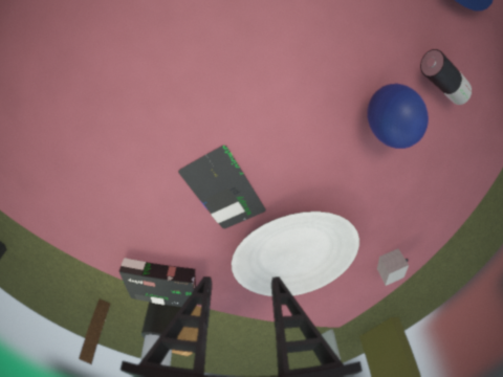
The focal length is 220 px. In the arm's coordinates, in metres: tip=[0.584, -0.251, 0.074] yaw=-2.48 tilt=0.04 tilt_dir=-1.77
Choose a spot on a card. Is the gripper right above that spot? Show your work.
Card: pixel (222, 187)
Where the gripper would land: (238, 189)
Error right in the image ≈ -0.015 m
Error up in the image ≈ 0.002 m
Image right, in the arm's axes = (cos(yaw), sin(yaw)) = (cos(-2.48), sin(-2.48)) = (-0.789, -0.614)
Image up, in the arm's axes = (-sin(yaw), cos(yaw)) = (0.614, -0.789)
Move = error right × image right + error up × image up = -0.015 × (-0.789, -0.614) + 0.002 × (0.614, -0.789) = (0.013, 0.008) m
Target = tip + move = (0.584, -0.251) + (0.013, 0.008) = (0.597, -0.243) m
Length of the move = √(0.013² + 0.008²) = 0.015 m
Lined up (within 0.02 m)? 0.015 < 0.02, so yes
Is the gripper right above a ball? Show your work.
Ball: pixel (397, 115)
Where the gripper would land: (238, 189)
Error right in the image ≈ 0.117 m
Error up in the image ≈ 0.093 m
Image right, in the arm's axes = (cos(yaw), sin(yaw)) = (cos(-2.48), sin(-2.48)) = (-0.789, -0.614)
Image up, in the arm's axes = (-sin(yaw), cos(yaw)) = (0.614, -0.789)
Move = error right × image right + error up × image up = 0.117 × (-0.789, -0.614) + 0.093 × (0.614, -0.789) = (-0.035, -0.145) m
Target = tip + move = (0.584, -0.251) + (-0.035, -0.145) = (0.549, -0.396) m
Length of the move = √((-0.035)² + (-0.145)²) = 0.149 m
Lined up (within 0.02 m)? 0.149 ≥ 0.02, so no
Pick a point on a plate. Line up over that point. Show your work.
Plate: pixel (296, 252)
Where the gripper would land: (238, 189)
Error right in the image ≈ 0.072 m
Error up in the image ≈ -0.095 m
Image right, in the arm's axes = (cos(yaw), sin(yaw)) = (cos(-2.48), sin(-2.48)) = (-0.789, -0.614)
Image up, in the arm's axes = (-sin(yaw), cos(yaw)) = (0.614, -0.789)
Move = error right × image right + error up × image up = 0.072 × (-0.789, -0.614) + (-0.095) × (0.614, -0.789) = (-0.115, 0.031) m
Target = tip + move = (0.584, -0.251) + (-0.115, 0.031) = (0.469, -0.220) m
Length of the move = √((-0.115)² + 0.031²) = 0.119 m
Already lined up (within 0.02 m)? 0.119 ≥ 0.02, so no
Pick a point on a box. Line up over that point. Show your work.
Box: pixel (157, 282)
Where the gripper would land: (238, 189)
Error right in the image ≈ -0.109 m
Error up in the image ≈ -0.130 m
Image right, in the arm's axes = (cos(yaw), sin(yaw)) = (cos(-2.48), sin(-2.48)) = (-0.789, -0.614)
Image up, in the arm's axes = (-sin(yaw), cos(yaw)) = (0.614, -0.789)
Move = error right × image right + error up × image up = -0.109 × (-0.789, -0.614) + (-0.130) × (0.614, -0.789) = (0.006, 0.169) m
Target = tip + move = (0.584, -0.251) + (0.006, 0.169) = (0.590, -0.082) m
Length of the move = √(0.006² + 0.169²) = 0.169 m
Already lined up (within 0.02 m)? 0.169 ≥ 0.02, so no
